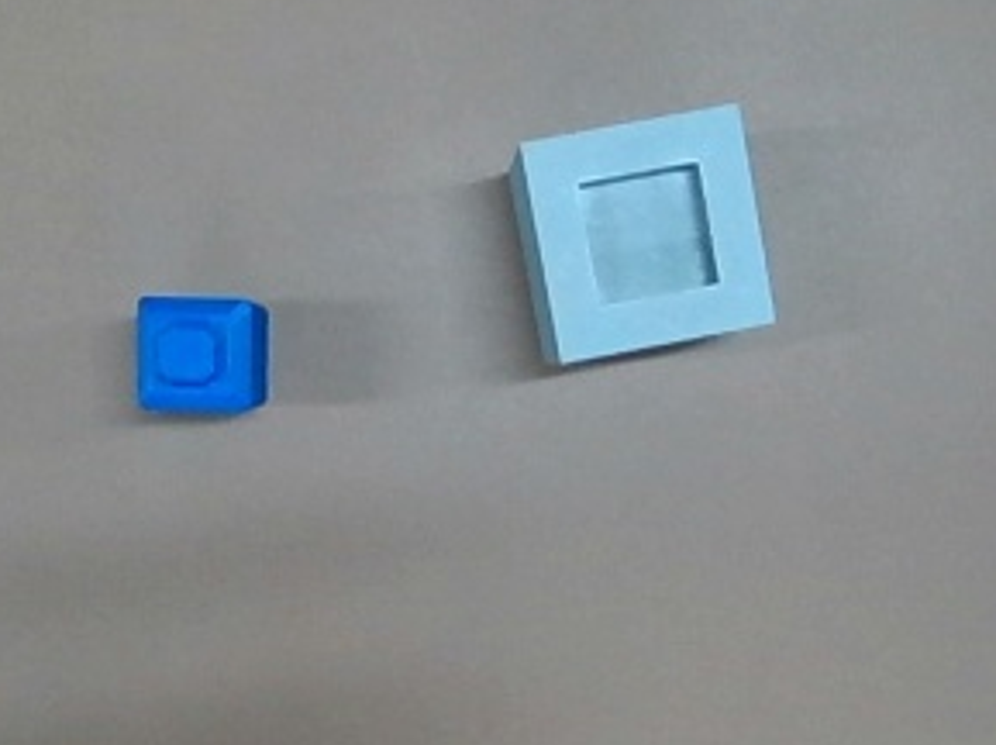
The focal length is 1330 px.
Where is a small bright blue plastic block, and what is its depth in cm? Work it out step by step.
Position in the image: (201, 343)
Opposite edges: (136, 355), (267, 355)
Apparent span = 267 - 136 = 131 px
Actual span ≈ 5.2 cm
Distance = focal length * actual span / apparent span = 1330 * 5.2 / 131 = 52.8 cm
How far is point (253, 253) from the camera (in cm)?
60.7
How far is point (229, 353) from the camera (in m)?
0.533
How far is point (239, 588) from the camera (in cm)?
61.8
